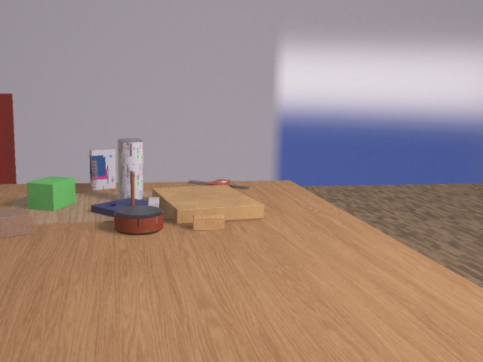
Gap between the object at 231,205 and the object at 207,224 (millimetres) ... 22
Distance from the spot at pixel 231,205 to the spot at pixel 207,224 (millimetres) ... 90
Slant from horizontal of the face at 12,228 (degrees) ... 90
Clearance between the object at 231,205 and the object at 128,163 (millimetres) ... 19
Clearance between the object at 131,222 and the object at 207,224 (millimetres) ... 52
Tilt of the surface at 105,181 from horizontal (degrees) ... 90
